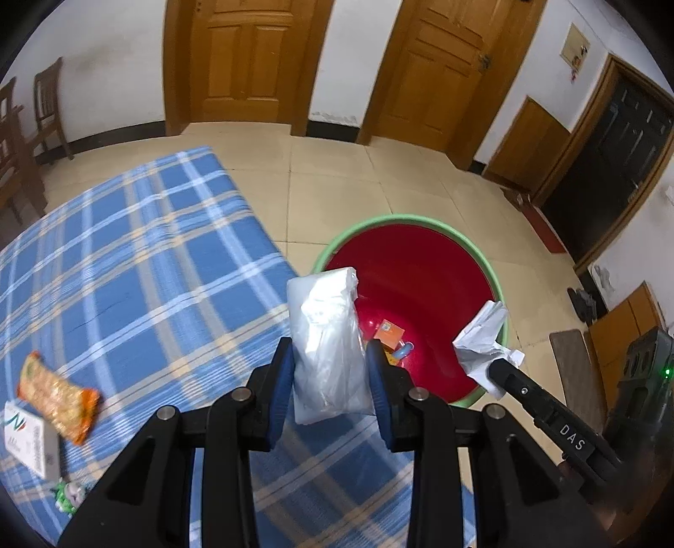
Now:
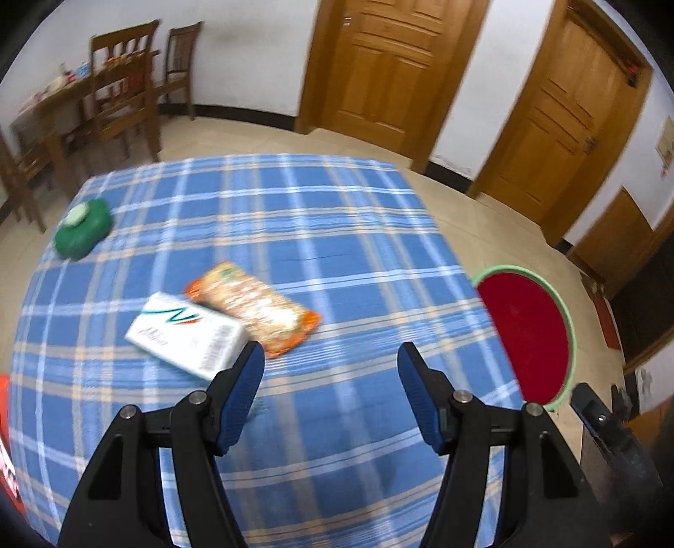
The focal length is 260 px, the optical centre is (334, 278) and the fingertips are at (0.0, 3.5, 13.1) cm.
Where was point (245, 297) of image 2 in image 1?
[42, 391]
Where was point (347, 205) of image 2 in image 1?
[133, 228]
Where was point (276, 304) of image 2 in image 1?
[61, 392]
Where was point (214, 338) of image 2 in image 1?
[34, 439]
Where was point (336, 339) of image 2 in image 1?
[121, 413]
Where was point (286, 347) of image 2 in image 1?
[82, 434]
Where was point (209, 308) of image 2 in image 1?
[29, 409]
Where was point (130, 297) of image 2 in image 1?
out of view
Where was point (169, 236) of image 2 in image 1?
[8, 335]
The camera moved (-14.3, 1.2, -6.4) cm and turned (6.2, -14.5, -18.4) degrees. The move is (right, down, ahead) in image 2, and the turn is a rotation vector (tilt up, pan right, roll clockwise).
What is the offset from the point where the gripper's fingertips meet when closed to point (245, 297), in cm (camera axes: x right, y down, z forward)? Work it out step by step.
Same point in image 1: (42, 391)
Lens distortion: too large to triangulate
Estimated depth ~ 19.3 cm
Right of the camera ~ -6.9 cm
Down from the camera ~ 1.5 cm
From the fingertips = (right, down, depth) - fingertips = (-6.9, 1.5, 19.3) - (0.0, 3.5, 13.1) = (-6.9, -2.0, 6.2) cm
Between the fingers? no
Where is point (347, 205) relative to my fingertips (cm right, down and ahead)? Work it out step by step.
Same point in image 1: (133, 228)
Lens distortion: too large to triangulate
Estimated depth ~ 32.0 cm
Right of the camera ~ 1.7 cm
Down from the camera ~ -9.3 cm
From the fingertips = (right, down, depth) - fingertips = (1.7, -9.3, 32.0) - (0.0, 3.5, 13.1) = (1.7, -12.8, 18.9) cm
Between the fingers? no
